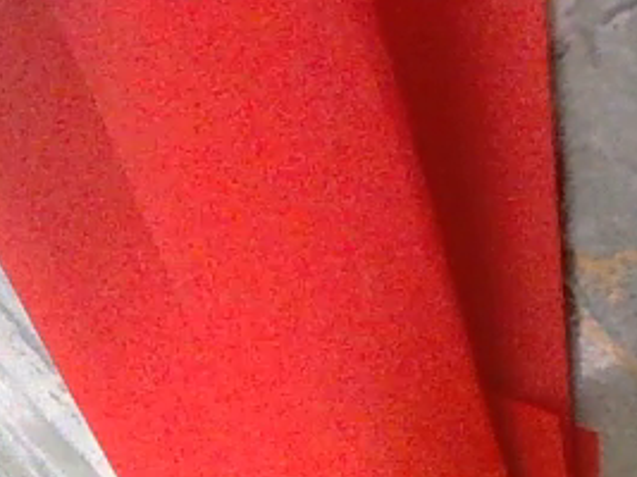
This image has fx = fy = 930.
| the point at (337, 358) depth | 0.083 metres |
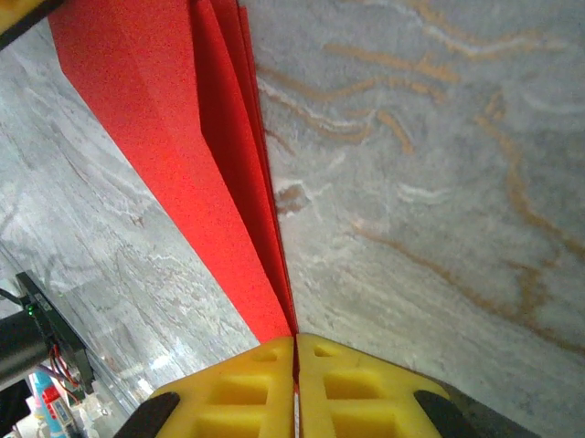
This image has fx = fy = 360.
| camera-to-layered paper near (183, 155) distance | 0.103 metres |
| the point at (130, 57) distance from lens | 0.103 metres |
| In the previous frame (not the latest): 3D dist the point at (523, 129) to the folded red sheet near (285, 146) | 0.023 metres |
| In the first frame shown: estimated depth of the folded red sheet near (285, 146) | 0.080 metres |
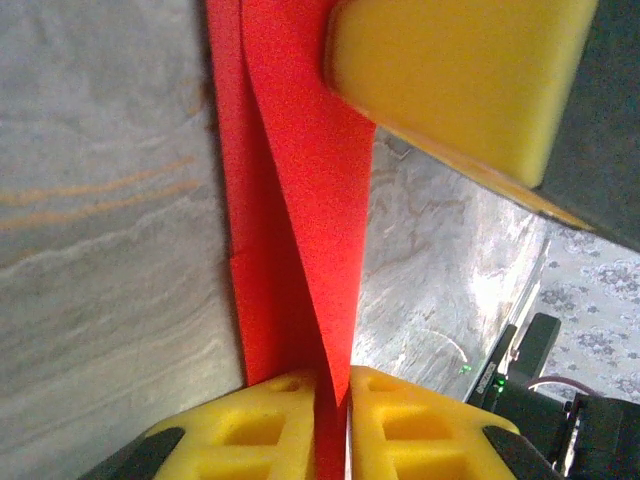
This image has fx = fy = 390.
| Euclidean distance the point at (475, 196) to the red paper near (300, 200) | 0.137 metres |
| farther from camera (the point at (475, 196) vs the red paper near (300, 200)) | The point at (475, 196) |
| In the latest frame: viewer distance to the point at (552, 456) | 0.310 metres |
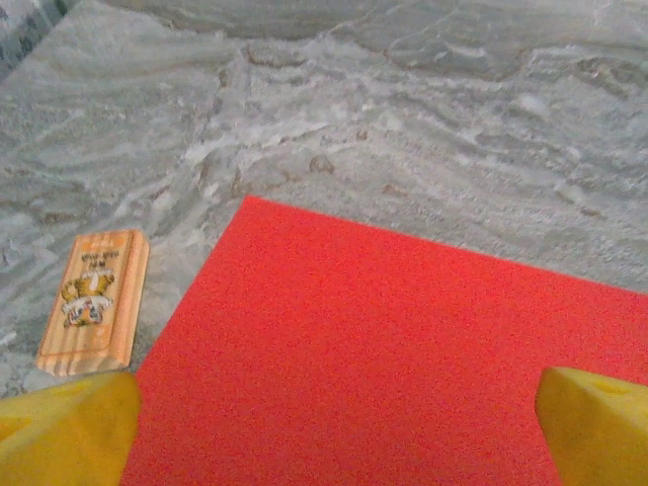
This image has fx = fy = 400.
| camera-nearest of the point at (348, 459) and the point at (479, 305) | The point at (348, 459) |
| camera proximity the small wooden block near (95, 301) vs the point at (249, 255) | The small wooden block near (95, 301) |
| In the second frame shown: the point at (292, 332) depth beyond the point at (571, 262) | 0.046 metres |
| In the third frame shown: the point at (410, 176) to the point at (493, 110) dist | 0.063 metres |
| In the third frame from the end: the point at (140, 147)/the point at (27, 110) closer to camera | The point at (140, 147) |
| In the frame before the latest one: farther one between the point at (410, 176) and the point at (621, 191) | The point at (410, 176) |
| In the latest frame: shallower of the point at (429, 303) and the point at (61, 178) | The point at (429, 303) |
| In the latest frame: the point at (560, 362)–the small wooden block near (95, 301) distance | 0.185 metres |
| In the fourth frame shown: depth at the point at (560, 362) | 0.151 metres |
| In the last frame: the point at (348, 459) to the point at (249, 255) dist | 0.095 metres |
